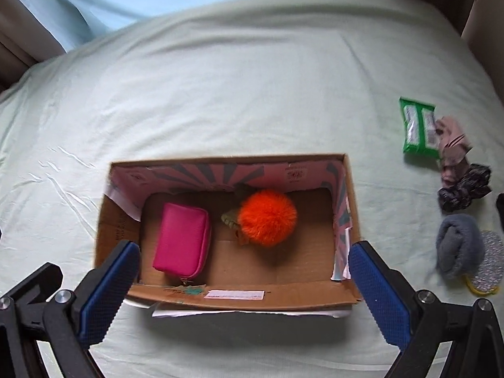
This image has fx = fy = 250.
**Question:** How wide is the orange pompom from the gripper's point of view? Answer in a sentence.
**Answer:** My estimate is 7.4 cm.

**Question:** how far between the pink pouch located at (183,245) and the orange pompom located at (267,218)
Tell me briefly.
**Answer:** Roughly 11.9 cm.

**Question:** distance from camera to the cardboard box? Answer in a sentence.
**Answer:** Its depth is about 31.9 cm.

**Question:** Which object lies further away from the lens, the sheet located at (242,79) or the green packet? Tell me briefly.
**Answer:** The sheet, by depth.

